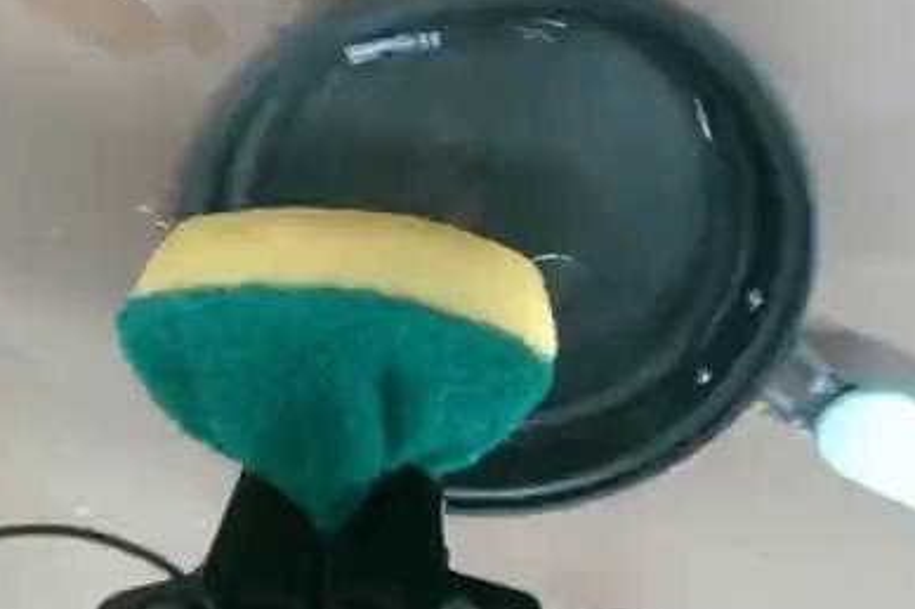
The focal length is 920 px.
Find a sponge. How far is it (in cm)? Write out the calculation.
Position in the image: (340, 348)
Edge pixels: (247, 467), (423, 221)
Size in pixels = √((423 − 247)² + (467 − 221)²) = 302 px
Real size ≈ 4.9 cm
Depth = focal length × real size ÷ size in pixels = 920 × 4.9 ÷ 302 = 14.9 cm
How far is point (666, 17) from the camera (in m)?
0.20
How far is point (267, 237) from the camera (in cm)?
14.6
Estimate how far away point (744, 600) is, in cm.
32.1
